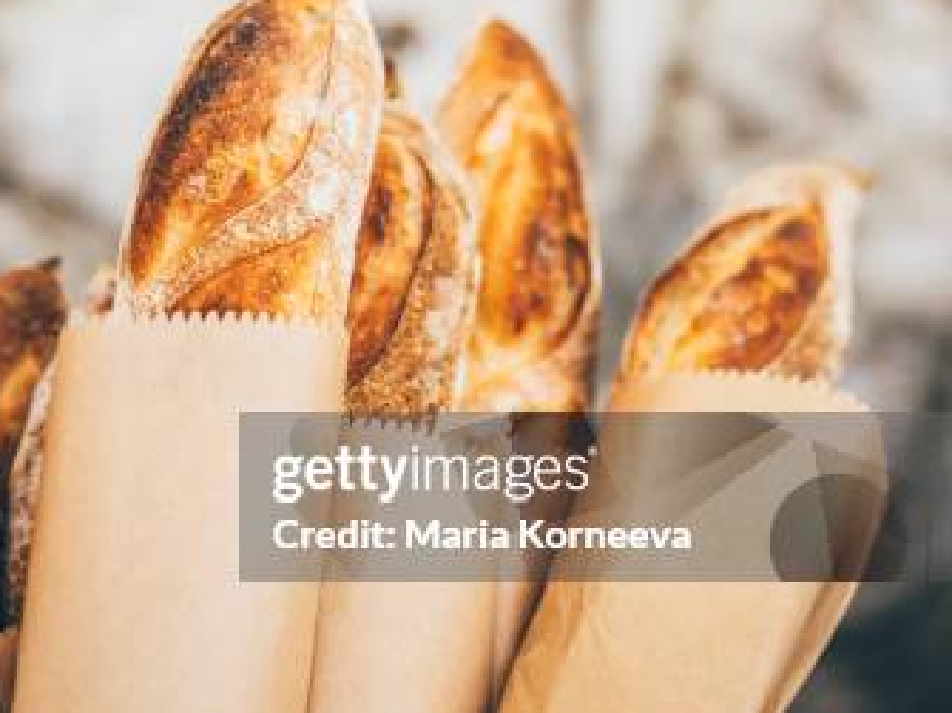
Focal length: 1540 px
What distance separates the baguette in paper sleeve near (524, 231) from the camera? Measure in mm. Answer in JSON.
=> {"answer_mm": 591}
